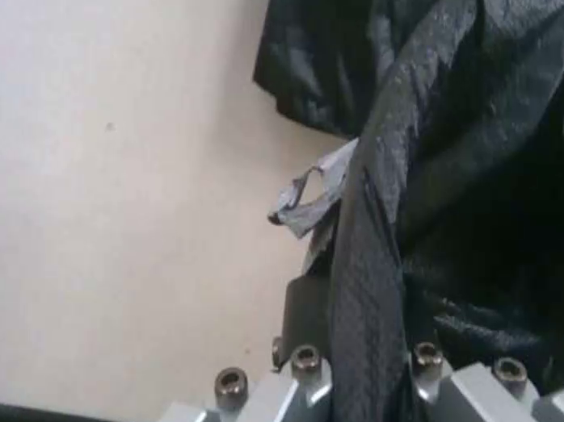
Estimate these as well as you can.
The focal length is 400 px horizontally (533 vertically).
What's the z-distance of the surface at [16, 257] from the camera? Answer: About 417 mm from the camera.
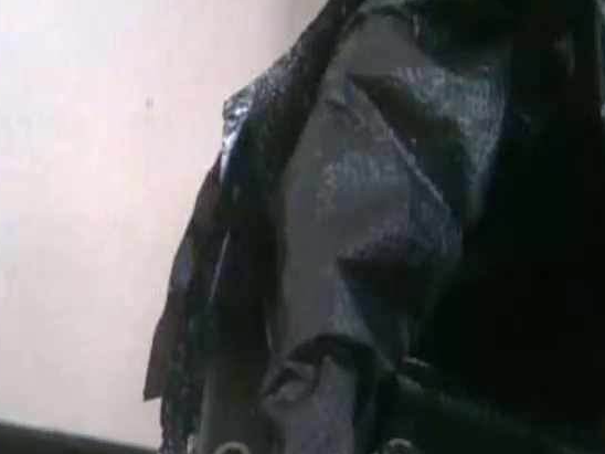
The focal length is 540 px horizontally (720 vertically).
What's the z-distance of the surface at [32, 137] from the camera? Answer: About 399 mm from the camera.
